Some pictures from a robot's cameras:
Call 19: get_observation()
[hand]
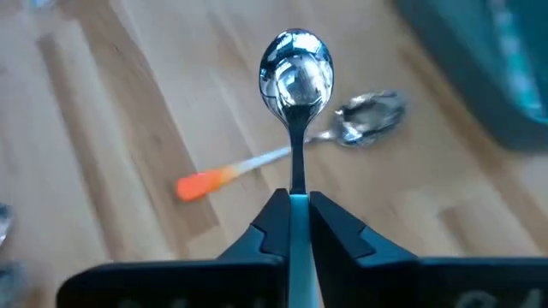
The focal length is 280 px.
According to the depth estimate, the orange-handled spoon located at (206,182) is 7.9 inches from the camera.
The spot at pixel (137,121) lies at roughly 8.7 inches from the camera.
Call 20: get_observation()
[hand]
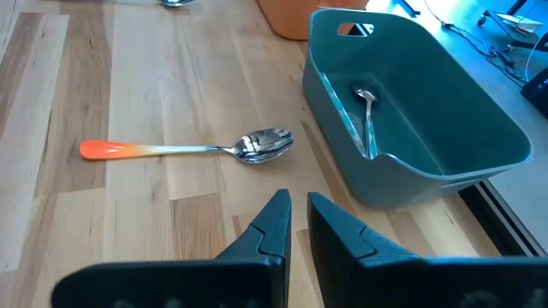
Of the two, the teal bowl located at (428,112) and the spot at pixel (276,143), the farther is the teal bowl located at (428,112).
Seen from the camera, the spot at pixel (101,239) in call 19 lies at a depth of 8.1 inches.
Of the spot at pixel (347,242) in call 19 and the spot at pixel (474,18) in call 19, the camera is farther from the spot at pixel (474,18) in call 19.
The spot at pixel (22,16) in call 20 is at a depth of 11.4 inches.
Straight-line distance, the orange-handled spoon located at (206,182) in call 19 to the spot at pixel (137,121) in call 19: 3.1 inches.
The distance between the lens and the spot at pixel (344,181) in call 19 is 7.6 inches.
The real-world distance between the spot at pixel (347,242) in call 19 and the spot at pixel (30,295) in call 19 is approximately 10.1 inches.
